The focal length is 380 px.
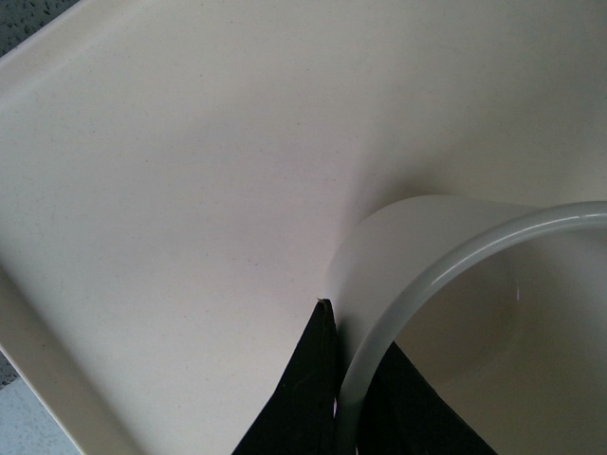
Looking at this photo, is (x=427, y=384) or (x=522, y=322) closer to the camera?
(x=427, y=384)

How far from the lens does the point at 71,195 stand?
155mm

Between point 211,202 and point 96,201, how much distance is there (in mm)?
48

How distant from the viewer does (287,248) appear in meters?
0.157

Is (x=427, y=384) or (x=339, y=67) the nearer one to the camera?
(x=427, y=384)

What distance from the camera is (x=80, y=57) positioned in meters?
0.151

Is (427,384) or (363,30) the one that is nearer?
(427,384)

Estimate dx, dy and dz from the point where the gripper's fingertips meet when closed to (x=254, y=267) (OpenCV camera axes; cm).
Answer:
(-2.9, -0.7, 5.6)

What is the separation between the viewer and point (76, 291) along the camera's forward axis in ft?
0.515

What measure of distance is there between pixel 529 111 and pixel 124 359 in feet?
0.649

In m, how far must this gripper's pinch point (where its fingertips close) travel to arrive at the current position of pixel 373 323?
0.036

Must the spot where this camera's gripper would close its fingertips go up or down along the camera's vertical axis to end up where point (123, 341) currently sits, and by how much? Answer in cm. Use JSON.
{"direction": "down", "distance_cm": 2.4}

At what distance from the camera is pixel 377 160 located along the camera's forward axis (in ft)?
0.507

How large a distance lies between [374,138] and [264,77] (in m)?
0.051

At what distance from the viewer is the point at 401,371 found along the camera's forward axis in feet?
0.233

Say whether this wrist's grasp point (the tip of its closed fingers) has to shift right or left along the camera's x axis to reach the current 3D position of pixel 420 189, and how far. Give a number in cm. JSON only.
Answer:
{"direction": "right", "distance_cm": 3.9}

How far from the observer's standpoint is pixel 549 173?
0.155 metres

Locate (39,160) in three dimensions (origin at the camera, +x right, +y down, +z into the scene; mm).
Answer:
(-108, -30, 154)

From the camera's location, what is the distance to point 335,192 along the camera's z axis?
0.509ft

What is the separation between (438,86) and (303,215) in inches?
2.99

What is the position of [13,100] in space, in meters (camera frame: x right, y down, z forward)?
(-0.117, -0.054, 0.152)

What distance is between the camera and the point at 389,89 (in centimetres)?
15.3

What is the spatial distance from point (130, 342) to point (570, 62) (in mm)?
216

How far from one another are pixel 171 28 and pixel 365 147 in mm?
92

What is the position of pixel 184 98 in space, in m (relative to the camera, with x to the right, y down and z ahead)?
(-0.048, -0.055, 0.153)
